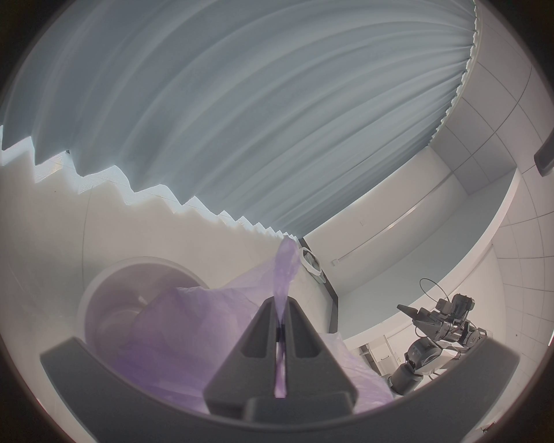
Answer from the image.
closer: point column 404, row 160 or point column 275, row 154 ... Point column 275, row 154
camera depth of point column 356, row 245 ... 1.9 meters
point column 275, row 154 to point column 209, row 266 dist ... 0.6 meters
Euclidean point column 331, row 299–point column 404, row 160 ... 2.2 meters
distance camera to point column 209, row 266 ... 0.6 meters
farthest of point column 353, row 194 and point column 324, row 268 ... Point column 324, row 268
